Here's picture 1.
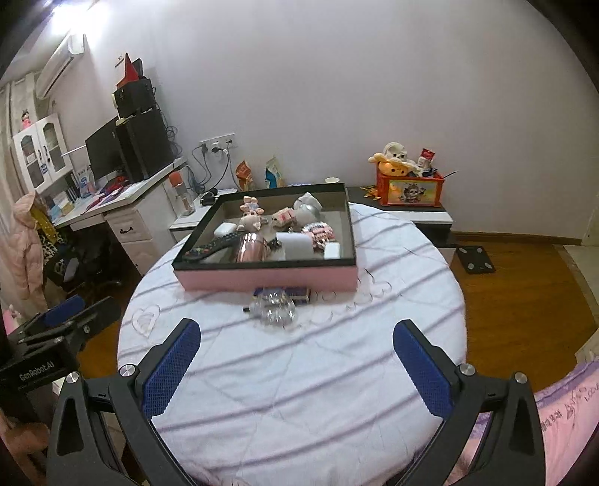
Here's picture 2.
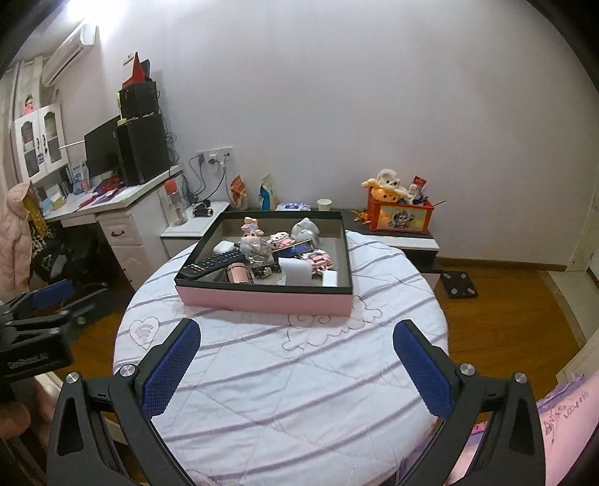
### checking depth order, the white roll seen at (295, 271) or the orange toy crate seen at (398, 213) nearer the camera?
The white roll.

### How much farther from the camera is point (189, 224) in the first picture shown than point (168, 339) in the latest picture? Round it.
105 cm.

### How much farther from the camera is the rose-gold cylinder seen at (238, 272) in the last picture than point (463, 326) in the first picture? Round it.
13 cm.

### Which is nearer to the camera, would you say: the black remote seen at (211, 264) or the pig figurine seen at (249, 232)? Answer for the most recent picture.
The black remote.

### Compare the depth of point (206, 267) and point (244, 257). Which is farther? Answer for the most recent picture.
Point (244, 257).

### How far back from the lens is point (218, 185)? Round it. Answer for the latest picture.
About 133 cm.

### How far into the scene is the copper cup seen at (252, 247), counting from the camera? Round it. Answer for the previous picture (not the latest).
About 34 cm.

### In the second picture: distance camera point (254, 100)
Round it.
About 102 cm.

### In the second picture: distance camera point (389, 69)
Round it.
About 82 cm.

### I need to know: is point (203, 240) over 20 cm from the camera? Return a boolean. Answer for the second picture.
True

